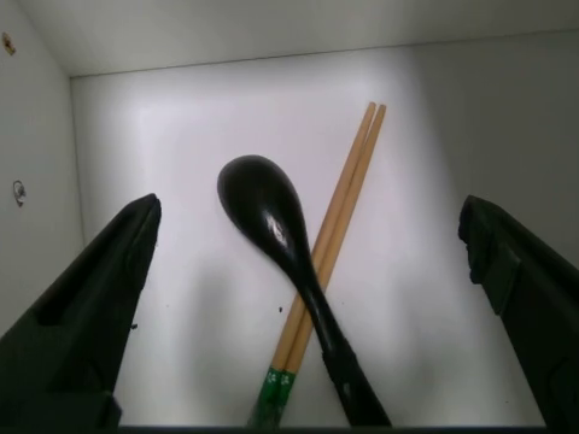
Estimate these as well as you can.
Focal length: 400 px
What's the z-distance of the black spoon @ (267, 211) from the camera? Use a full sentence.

The black spoon @ (267, 211) sits 19.1 cm from the camera.

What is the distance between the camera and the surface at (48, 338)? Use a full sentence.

From the viewpoint of this photo, the surface at (48, 338) is 6.8 cm away.

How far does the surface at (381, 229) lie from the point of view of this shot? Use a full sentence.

In this image, the depth of the surface at (381, 229) is roughly 21.1 cm.

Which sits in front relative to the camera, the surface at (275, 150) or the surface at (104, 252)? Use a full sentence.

In this photo, of the surface at (275, 150) and the surface at (104, 252), the one closer to the camera is the surface at (104, 252).

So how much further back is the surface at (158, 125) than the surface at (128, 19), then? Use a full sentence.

Relative to the camera, the surface at (158, 125) is deeper than the surface at (128, 19) by 3.3 cm.

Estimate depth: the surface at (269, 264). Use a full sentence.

The image puts the surface at (269, 264) at a depth of 19.8 cm.

